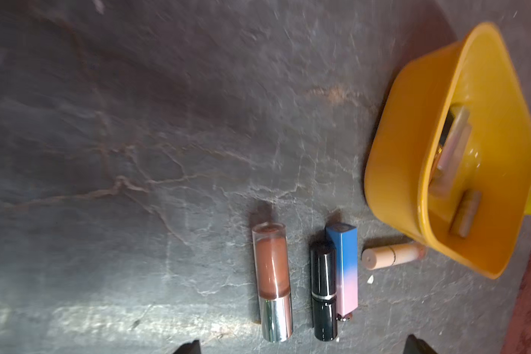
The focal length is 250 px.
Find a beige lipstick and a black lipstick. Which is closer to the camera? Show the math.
Beige lipstick: pixel (390, 256), depth: about 24.4 cm
Black lipstick: pixel (323, 290), depth: about 19.7 cm
Compare the depths: 19.7 < 24.4
Closer: black lipstick
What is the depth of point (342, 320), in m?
0.22
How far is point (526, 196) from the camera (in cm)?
31.4
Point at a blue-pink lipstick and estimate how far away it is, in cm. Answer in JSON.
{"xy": [345, 267], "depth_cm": 20.5}
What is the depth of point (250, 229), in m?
0.17
